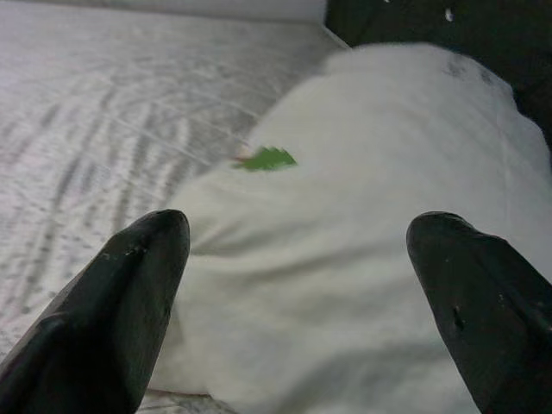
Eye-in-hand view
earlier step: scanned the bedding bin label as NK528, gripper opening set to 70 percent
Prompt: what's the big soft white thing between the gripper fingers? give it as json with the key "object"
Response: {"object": "pillow"}

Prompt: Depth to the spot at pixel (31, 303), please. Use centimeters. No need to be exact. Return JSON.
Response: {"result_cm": 30}

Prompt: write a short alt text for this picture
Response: a robot gripper's two dark fingers over a white pillow lying on a grey and white patterned surface.

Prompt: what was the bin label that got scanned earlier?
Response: the bedding bin label was scanned as NK528.

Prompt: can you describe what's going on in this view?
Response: two dark gripper fingers reach in from the left and right edges over a plain white pillow. a small green piece with a jagged, leaf-like edge shows at the pillow's upper left side. the pillow rests on a pale surface with a grey pattern, and there's a dark area in the top right.

